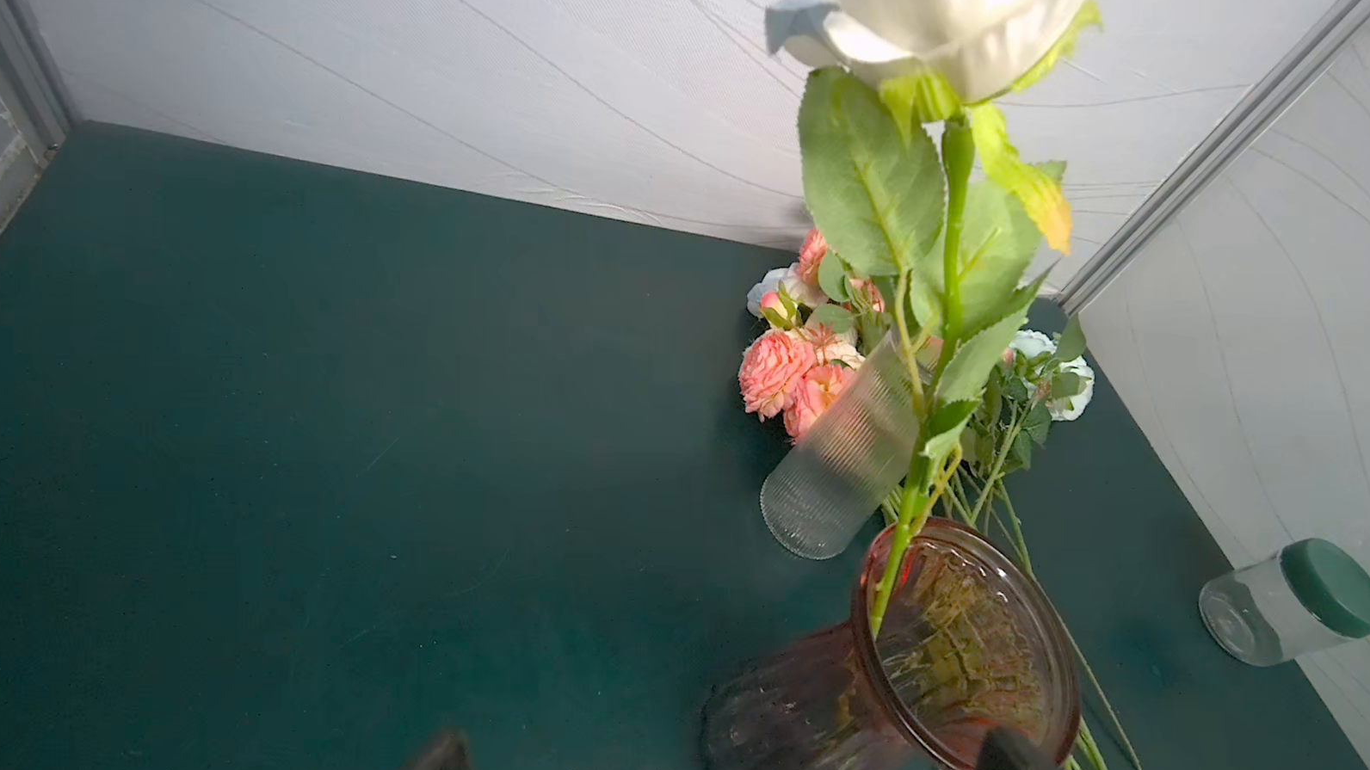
### Width across the coral bloom @ (779, 358), please.
1. 138 millimetres 2. 86 millimetres 3. 54 millimetres
3

### Along the viewing direction, how far away is the green-lidded jar @ (1301, 601)?
1. 513 millimetres 2. 108 millimetres 3. 236 millimetres
1

### Estimate the true distance between the green-lidded jar @ (1301, 601) and the coral bloom @ (779, 358).
1. 510 millimetres 2. 945 millimetres
1

